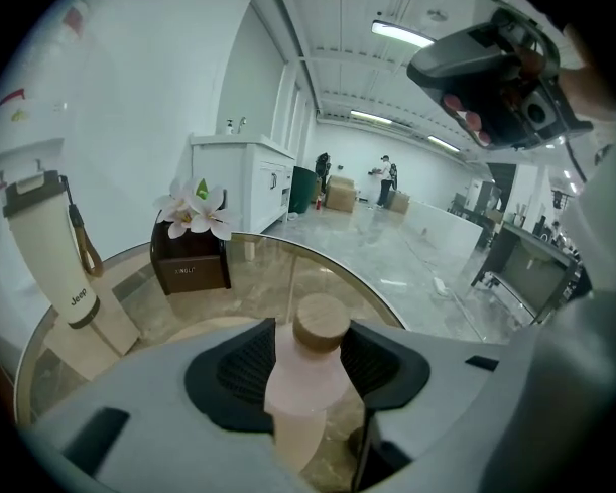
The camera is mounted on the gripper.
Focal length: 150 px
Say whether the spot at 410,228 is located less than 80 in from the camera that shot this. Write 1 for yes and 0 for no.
0
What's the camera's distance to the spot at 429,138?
320 cm.
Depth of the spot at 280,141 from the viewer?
219 cm.
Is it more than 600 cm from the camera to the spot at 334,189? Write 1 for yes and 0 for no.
0
